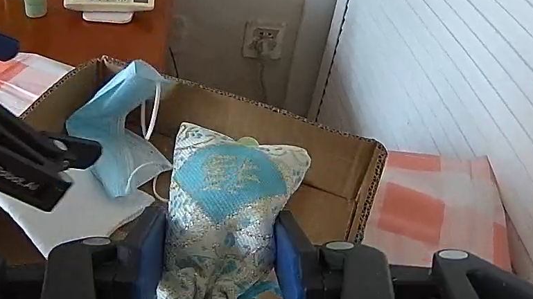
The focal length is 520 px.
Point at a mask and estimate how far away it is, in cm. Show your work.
Pixel: (131, 162)
Edges: (104, 86), (159, 173)
Apparent size = sqrt((159 - 104)^2 + (173 - 86)^2) = 103 px
Physical size: about 7.9 cm
Distance = focal length * physical size / apparent size = 520 * 7.9 / 103 = 39.9 cm
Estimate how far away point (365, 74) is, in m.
0.85
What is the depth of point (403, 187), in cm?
42.9
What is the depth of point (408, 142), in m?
0.67
